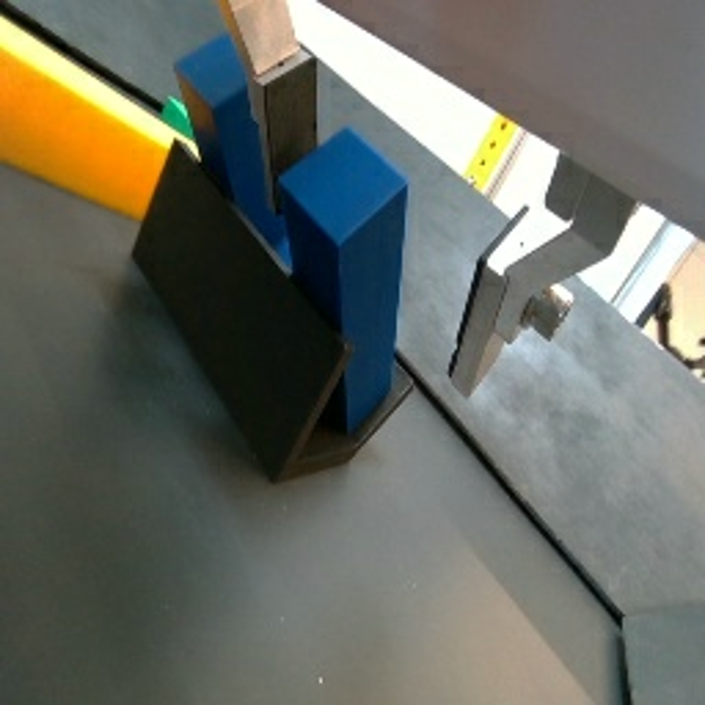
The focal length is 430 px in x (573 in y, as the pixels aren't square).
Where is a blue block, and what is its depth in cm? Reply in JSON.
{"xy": [342, 202], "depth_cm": 13.3}
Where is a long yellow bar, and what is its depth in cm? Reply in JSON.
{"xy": [59, 122], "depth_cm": 19.7}
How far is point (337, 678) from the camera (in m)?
0.120
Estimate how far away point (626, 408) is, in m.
0.367
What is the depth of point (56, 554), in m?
0.095
